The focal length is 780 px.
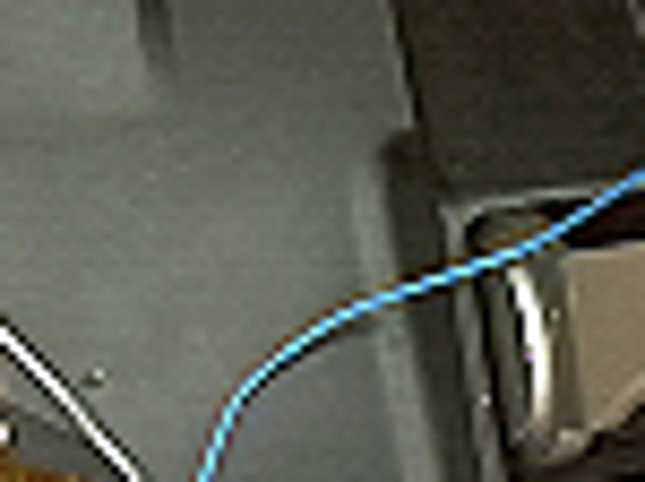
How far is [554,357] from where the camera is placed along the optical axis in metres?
0.365

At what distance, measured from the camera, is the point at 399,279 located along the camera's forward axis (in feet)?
1.336

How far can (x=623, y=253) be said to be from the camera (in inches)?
12.30

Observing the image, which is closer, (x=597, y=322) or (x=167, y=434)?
(x=597, y=322)

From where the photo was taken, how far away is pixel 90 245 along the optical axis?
41.1cm

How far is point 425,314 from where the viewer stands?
1.309 ft

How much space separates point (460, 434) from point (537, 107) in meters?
0.207

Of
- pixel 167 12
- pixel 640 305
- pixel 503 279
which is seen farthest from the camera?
pixel 167 12

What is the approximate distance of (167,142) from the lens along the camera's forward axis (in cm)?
42.4

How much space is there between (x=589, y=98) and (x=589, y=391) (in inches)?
8.35

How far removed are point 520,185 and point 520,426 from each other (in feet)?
0.471

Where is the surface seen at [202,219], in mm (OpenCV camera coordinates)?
(-60, -11, 415)

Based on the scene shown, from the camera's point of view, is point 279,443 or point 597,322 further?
point 279,443

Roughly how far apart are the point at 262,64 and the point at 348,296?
0.448 feet

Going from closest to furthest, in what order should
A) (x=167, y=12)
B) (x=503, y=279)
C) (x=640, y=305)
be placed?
(x=640, y=305)
(x=503, y=279)
(x=167, y=12)

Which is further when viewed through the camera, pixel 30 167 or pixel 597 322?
pixel 30 167

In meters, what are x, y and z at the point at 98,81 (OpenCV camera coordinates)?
(-0.113, -0.083, 0.428)

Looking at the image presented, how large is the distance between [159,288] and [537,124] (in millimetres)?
237

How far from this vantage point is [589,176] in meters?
0.454

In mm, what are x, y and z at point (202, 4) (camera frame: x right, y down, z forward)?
(-64, -130, 442)

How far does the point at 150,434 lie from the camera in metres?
0.393

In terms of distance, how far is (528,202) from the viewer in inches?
16.78

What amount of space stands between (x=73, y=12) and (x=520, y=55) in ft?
0.841
